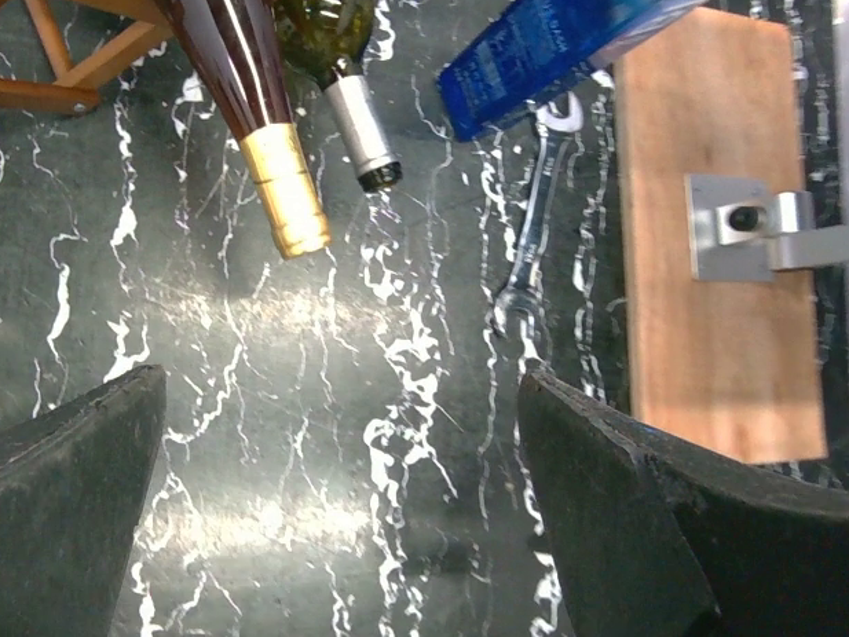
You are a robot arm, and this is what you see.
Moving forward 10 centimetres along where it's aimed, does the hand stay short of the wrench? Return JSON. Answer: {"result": true}
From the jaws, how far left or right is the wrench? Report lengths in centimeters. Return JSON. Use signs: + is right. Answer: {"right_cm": 14.3}
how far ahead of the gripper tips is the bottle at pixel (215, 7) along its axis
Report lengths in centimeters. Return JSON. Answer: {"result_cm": 20.2}
